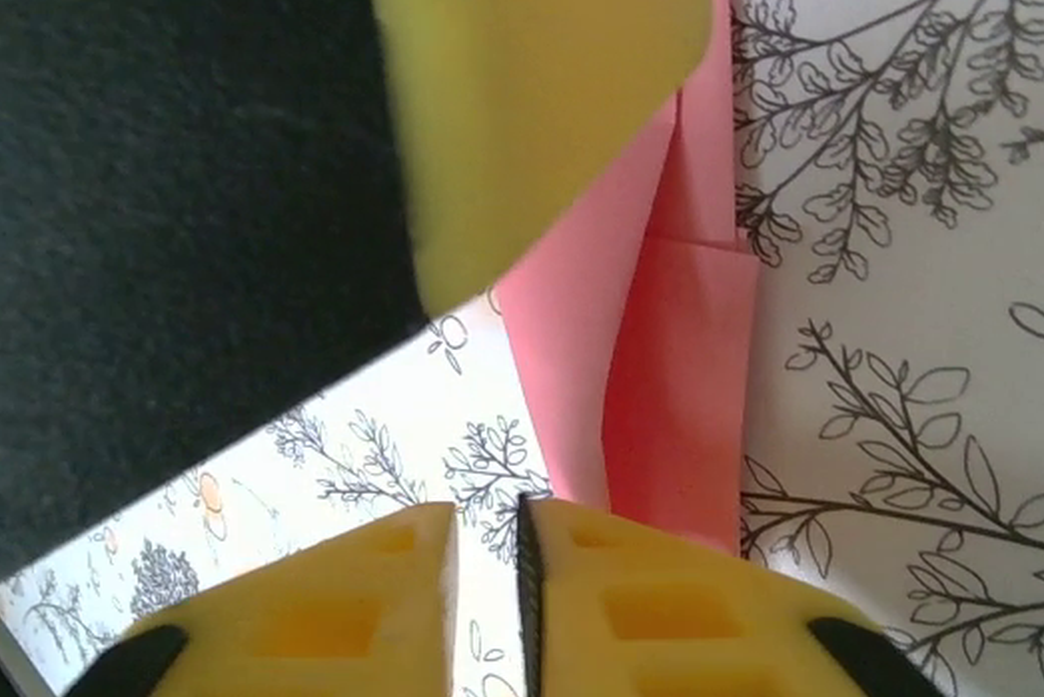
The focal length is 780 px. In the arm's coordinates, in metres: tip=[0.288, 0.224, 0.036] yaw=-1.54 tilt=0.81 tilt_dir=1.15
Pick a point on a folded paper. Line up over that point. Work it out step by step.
Folded paper: pixel (677, 378)
Where the gripper would land: (604, 473)
Error right in the picture: about 0.012 m
Error up in the picture: about 0.017 m
Picture right, in the arm's axes = (cos(yaw), sin(yaw)) = (cos(-1.54), sin(-1.54)) = (0.031, -1.000)
Picture up, in the arm's axes = (-sin(yaw), cos(yaw)) = (1.000, 0.031)
Move = error right * picture right + error up * picture up = 0.012 * (0.031, -1.000) + 0.017 * (1.000, 0.031) = (0.017, -0.011) m
Goal = tip + move = (0.288, 0.224) + (0.017, -0.011) = (0.305, 0.213) m
Length of the move = sqrt(0.017^2 + (-0.011)^2) = 0.02025 m
Lined up to begin with (within 0.02 m)? 0.02025 >= 0.02, so no
